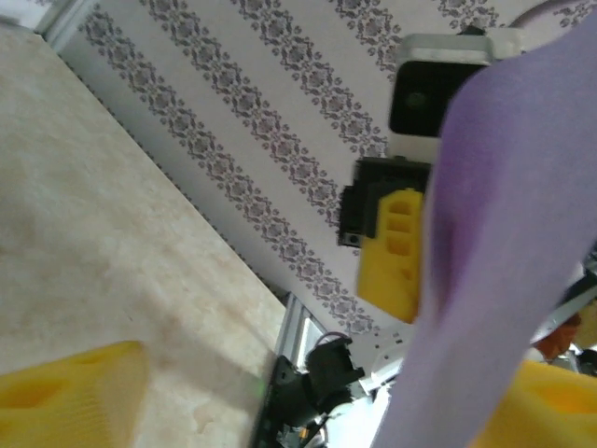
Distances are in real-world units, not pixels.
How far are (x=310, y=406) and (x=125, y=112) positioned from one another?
677 millimetres

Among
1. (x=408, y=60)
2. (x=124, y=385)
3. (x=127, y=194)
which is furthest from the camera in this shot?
(x=127, y=194)

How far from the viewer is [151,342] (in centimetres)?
44.7

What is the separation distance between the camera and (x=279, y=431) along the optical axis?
50.4cm

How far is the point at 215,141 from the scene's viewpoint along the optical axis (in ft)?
2.521

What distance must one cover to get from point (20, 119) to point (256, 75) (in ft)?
1.328

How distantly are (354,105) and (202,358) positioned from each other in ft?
1.721

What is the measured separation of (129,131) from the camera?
78.5cm

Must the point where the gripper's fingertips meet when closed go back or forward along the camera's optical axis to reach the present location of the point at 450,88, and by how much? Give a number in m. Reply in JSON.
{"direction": "forward", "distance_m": 0.076}

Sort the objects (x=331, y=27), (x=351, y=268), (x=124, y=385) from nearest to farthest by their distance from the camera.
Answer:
(x=124, y=385) → (x=331, y=27) → (x=351, y=268)

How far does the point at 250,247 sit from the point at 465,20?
0.593 metres

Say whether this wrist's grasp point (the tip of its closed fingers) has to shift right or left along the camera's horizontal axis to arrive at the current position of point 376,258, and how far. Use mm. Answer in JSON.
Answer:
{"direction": "right", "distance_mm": 36}

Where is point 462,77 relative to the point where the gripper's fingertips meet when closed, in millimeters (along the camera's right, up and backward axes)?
(76, 102, -70)

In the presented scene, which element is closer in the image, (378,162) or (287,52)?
(378,162)

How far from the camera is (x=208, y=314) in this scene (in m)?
0.565

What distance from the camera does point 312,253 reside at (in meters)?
0.812

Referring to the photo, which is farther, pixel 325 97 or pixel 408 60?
pixel 325 97

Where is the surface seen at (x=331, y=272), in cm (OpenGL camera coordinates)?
(8.7, -10.0, -82.0)

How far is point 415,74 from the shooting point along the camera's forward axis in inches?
6.70

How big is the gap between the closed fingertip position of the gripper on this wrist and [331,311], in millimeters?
776

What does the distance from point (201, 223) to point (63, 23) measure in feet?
1.580

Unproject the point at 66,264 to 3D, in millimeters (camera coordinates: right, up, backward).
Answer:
(-259, -43, -418)

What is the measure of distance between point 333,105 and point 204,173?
304mm

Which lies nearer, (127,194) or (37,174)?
(37,174)

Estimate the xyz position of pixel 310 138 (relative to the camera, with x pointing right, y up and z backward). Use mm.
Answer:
(36, 178, -740)

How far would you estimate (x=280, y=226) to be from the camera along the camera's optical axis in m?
0.804

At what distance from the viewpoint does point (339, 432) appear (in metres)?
0.616
